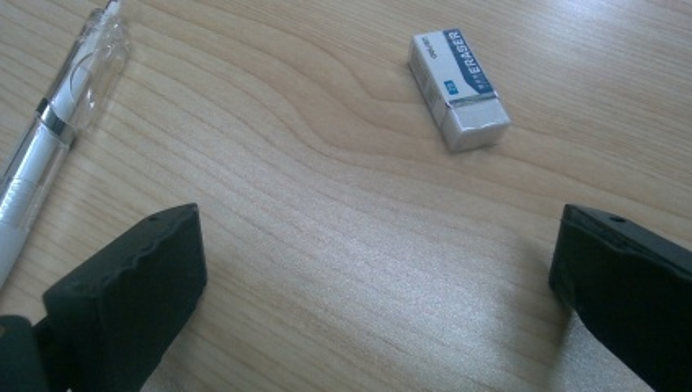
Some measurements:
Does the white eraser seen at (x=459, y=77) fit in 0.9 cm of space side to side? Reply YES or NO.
NO

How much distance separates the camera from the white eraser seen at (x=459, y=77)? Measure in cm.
11.4

